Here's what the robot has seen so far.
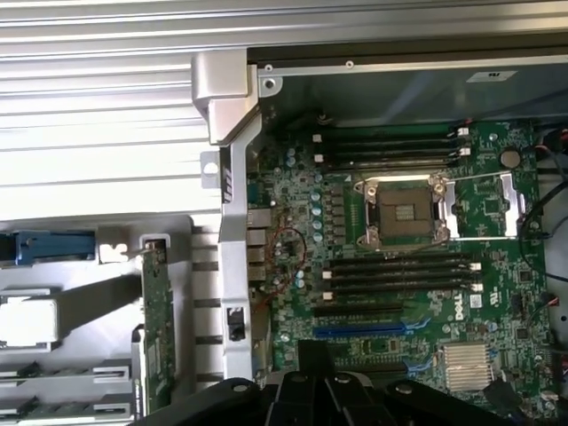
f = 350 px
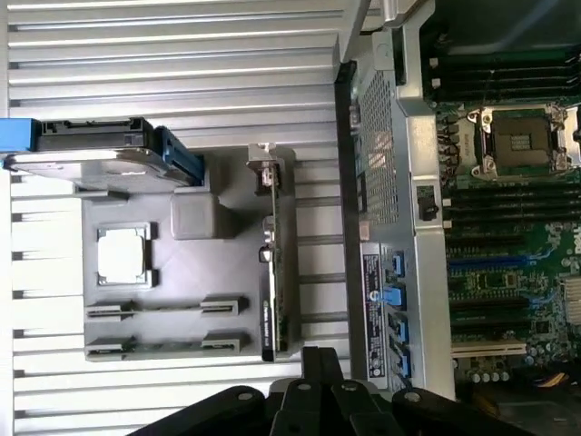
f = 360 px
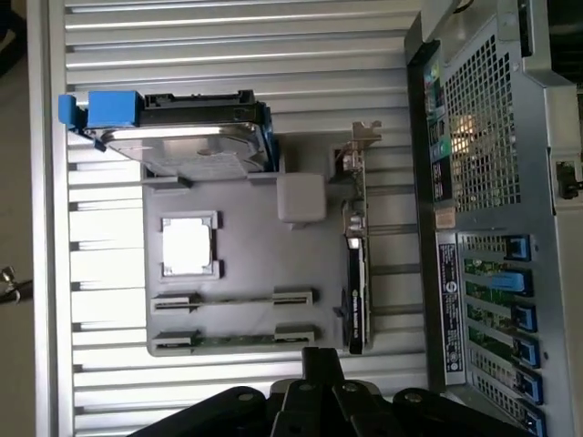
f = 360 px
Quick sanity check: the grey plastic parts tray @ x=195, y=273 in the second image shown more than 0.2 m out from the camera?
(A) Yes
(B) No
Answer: (A)
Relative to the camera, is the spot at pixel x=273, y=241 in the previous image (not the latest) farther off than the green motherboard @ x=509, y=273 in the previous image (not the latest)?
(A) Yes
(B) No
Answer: (B)
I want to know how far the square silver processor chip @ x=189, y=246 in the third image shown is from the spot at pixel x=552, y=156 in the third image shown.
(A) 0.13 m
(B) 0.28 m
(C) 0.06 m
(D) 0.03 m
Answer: (B)
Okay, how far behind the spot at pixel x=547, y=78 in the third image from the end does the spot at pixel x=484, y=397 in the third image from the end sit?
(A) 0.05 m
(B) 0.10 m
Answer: (B)
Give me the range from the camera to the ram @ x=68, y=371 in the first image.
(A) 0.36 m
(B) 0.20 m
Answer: (A)
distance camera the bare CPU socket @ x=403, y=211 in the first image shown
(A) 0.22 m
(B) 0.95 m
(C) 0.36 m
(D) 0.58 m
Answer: (C)
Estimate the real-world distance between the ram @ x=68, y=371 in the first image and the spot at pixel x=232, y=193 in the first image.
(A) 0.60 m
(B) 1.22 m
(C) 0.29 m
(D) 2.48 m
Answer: (C)
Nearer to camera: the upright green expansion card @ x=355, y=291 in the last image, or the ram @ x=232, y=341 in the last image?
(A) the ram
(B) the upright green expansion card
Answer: (B)
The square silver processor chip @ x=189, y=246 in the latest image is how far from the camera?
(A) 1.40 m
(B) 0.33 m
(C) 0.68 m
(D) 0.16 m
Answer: (B)
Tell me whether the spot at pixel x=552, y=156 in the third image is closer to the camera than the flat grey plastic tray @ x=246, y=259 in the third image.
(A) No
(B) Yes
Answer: (B)
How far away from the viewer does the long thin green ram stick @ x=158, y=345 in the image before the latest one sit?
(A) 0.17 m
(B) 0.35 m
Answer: (B)
